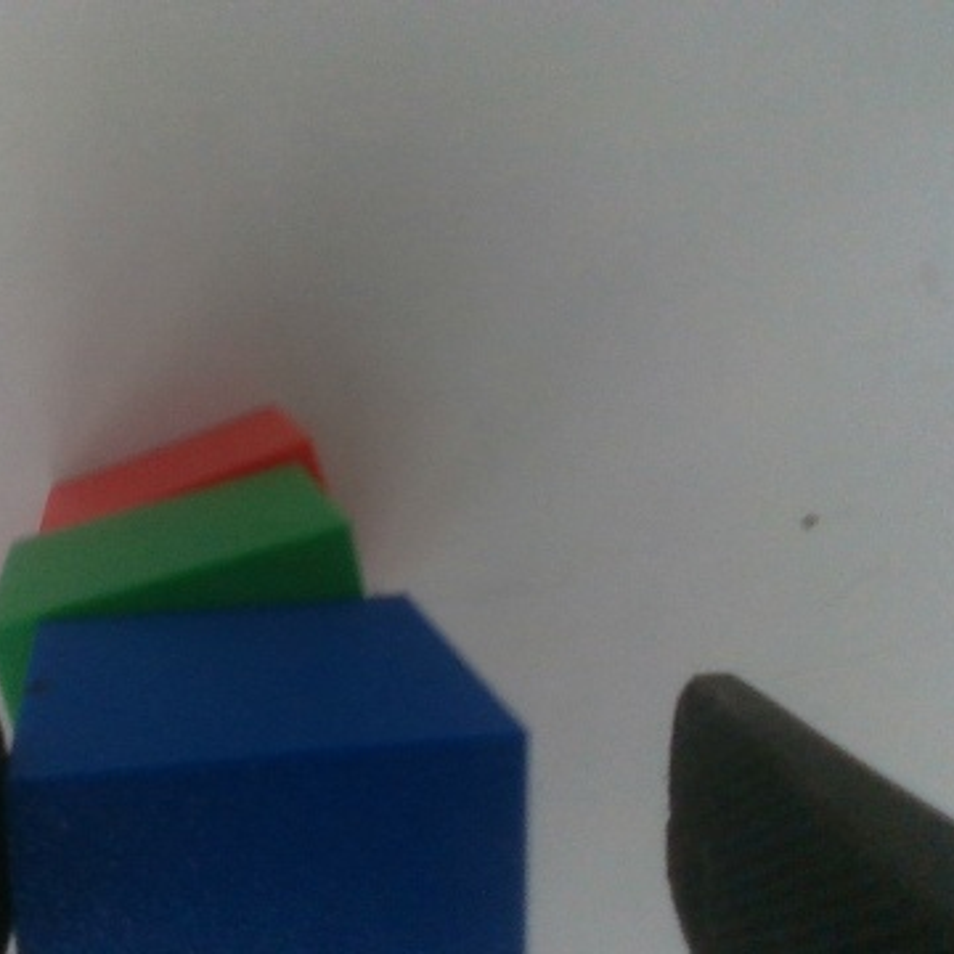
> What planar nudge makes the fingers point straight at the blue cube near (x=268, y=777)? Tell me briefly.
1.0 cm to the left and 0.1 cm down, roughly.
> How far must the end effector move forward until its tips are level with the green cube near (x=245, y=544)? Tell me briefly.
5.8 cm more.
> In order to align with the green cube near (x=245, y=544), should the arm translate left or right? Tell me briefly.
It's left for the green cube near (x=245, y=544).
